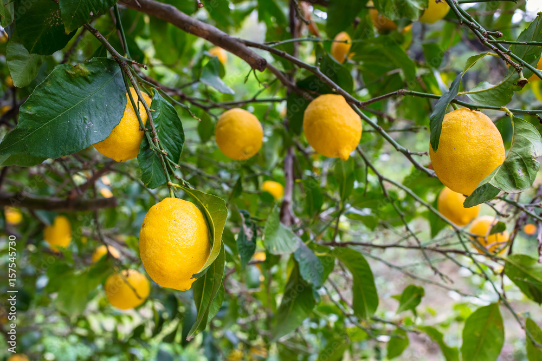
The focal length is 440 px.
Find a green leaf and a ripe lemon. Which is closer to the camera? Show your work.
Green leaf: pixel (167, 140), depth ≈ 44.8 cm
Ripe lemon: pixel (174, 242), depth ≈ 39.0 cm
Comparison: 39.0 < 44.8
Closer: ripe lemon
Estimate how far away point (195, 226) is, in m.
0.399
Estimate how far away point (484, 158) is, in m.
0.428
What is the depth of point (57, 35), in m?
0.436
